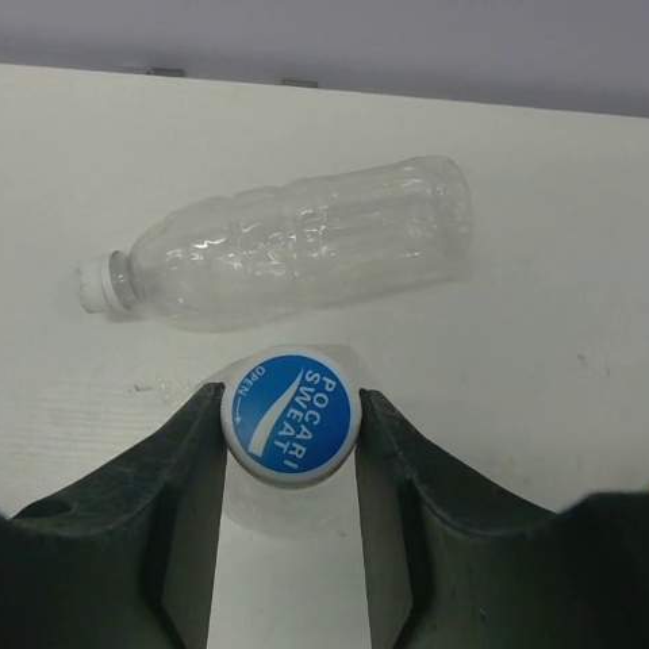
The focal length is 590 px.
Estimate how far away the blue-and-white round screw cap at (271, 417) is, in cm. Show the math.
True span ~ 2.9 cm
Edge pixels: (221, 417), (360, 417)
Span in the image = 360 - 221 = 139 px
Distance = focal length * true span / span in the image = 590 * 2.9 / 139 = 12.3 cm
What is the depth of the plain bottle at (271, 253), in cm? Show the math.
True span ~ 23.4 cm
Edge pixels: (78, 295), (471, 210)
Span in the image = sqrt((471 - 78)**2 + (295 - 210)**2) = 402 px
Distance = focal length * true span / span in the image = 590 * 23.4 / 402 = 34.3 cm
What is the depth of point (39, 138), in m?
0.370
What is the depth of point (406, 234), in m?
0.354
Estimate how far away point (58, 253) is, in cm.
35.1
